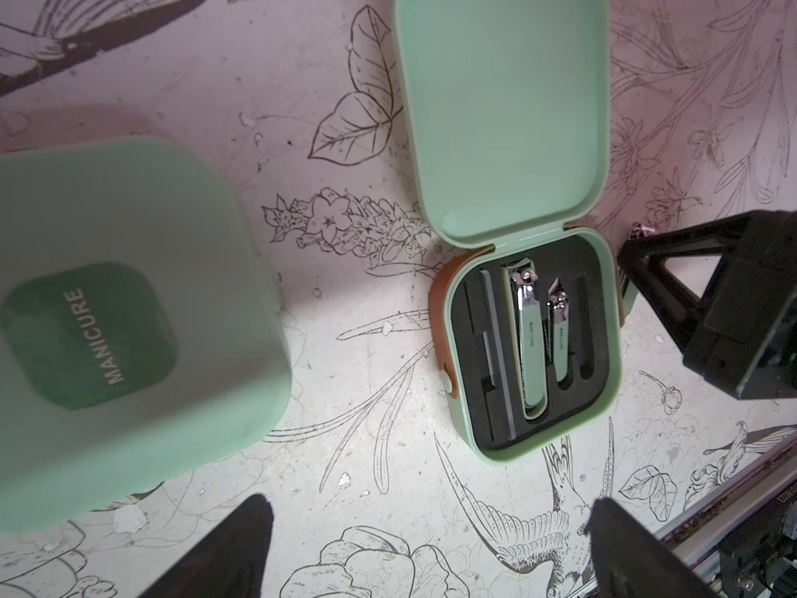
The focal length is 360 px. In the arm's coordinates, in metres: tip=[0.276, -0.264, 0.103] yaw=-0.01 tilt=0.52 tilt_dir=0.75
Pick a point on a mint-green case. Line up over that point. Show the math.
Mint-green case: pixel (114, 370)
Going straight down, the gripper lands at: (363, 401)
Gap right in the picture ≈ -0.087 m
Gap up in the picture ≈ 0.031 m
Picture right, in the arm's axes = (cos(yaw), sin(yaw)) = (cos(-0.01), sin(-0.01)) = (1.000, -0.010)
Picture up, in the arm's axes = (-sin(yaw), cos(yaw)) = (0.010, 1.000)
Move = gap right × picture right + gap up × picture up = -0.087 × (1.000, -0.010) + 0.031 × (0.010, 1.000) = (-0.087, 0.032) m
Target = tip + move = (0.276, -0.264) + (-0.087, 0.032) = (0.189, -0.232) m
Length of the move = √((-0.087)² + 0.032²) = 0.093 m
Lined up already (within 0.02 m)? 0.093 ≥ 0.02, so no
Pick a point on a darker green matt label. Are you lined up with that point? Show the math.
Darker green matt label: pixel (82, 321)
Going straight down, the gripper lands at: (363, 401)
Gap right in the picture ≈ -0.093 m
Gap up in the picture ≈ 0.047 m
Picture right, in the arm's axes = (cos(yaw), sin(yaw)) = (cos(-0.01), sin(-0.01)) = (1.000, -0.010)
Picture up, in the arm's axes = (-sin(yaw), cos(yaw)) = (0.010, 1.000)
Move = gap right × picture right + gap up × picture up = -0.093 × (1.000, -0.010) + 0.047 × (0.010, 1.000) = (-0.093, 0.048) m
Target = tip + move = (0.276, -0.264) + (-0.093, 0.048) = (0.183, -0.216) m
Length of the move = √((-0.093)² + 0.048²) = 0.105 m
Lined up (within 0.02 m)? 0.105 ≥ 0.02, so no
